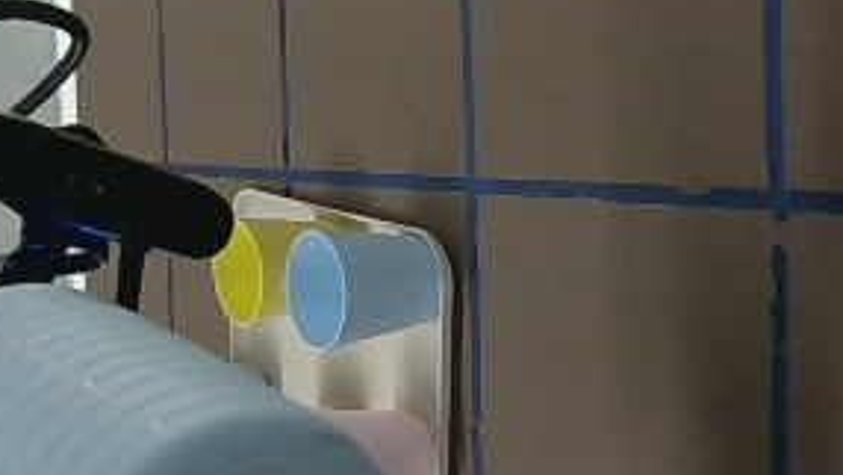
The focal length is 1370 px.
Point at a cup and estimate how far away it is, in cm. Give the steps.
Pixel: (352, 284)
Edges: (287, 290), (440, 290)
Size in pixels = 440 - 287 = 153 px
Physical size ≈ 9.9 cm
Depth = focal length × physical size / size in pixels = 1370 × 9.9 / 153 = 88.6 cm
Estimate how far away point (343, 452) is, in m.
0.246
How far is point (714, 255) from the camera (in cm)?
67.5
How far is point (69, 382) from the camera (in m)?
0.259
